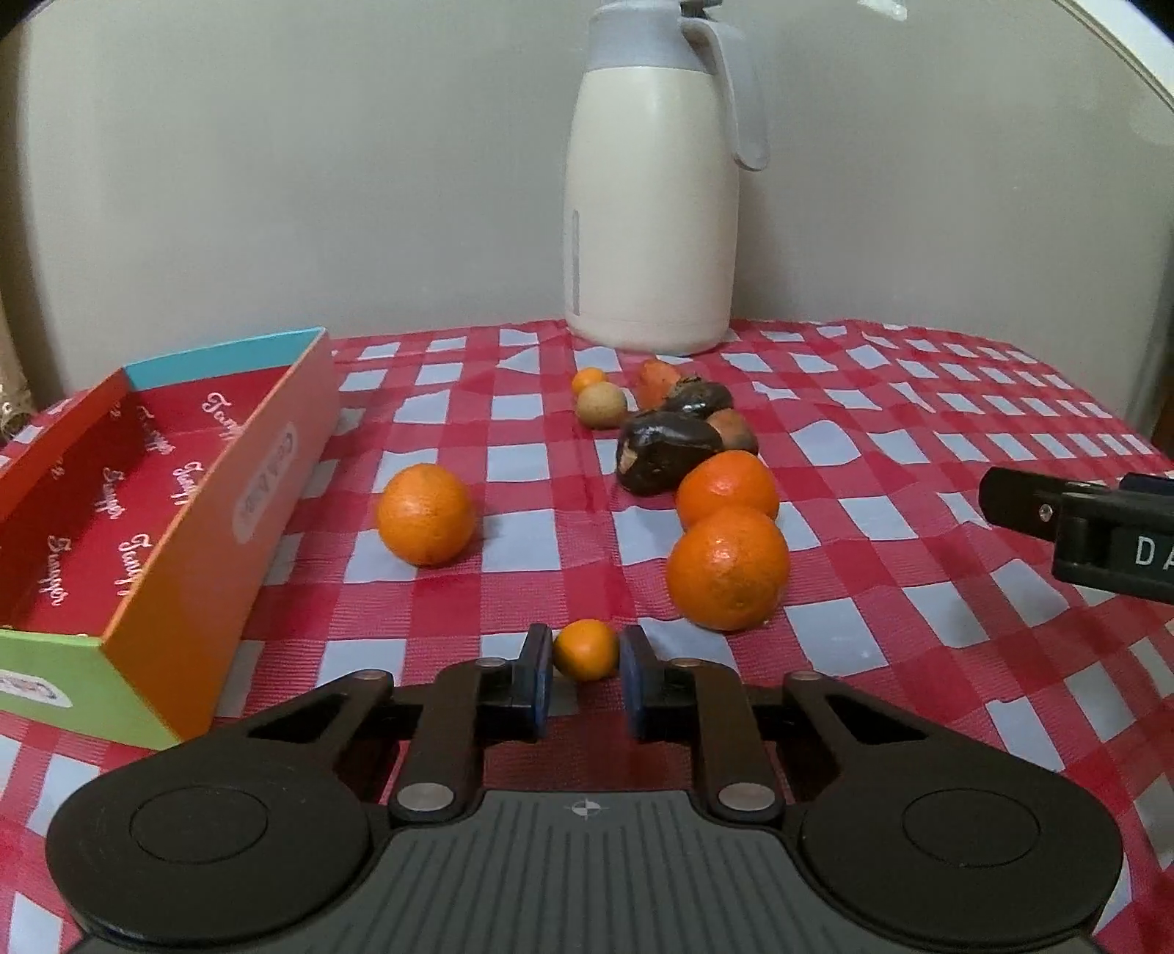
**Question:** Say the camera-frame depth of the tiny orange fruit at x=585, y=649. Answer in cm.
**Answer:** Somewhere near 16.2 centimeters.

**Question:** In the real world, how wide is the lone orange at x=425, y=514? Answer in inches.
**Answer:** It's about 1.5 inches across.

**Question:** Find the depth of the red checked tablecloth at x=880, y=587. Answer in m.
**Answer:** Its depth is about 0.199 meters.

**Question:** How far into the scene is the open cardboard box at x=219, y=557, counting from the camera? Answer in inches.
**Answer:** I'd estimate 6.4 inches.

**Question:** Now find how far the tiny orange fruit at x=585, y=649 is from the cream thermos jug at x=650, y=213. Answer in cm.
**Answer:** It's about 28.8 centimeters.

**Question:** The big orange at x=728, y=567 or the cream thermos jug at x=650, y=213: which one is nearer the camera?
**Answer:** The big orange is in front.

